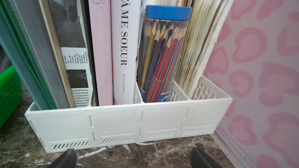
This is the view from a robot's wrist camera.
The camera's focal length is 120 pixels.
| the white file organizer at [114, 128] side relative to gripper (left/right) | left |
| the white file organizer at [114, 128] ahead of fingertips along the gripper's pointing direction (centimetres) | 8.7 |
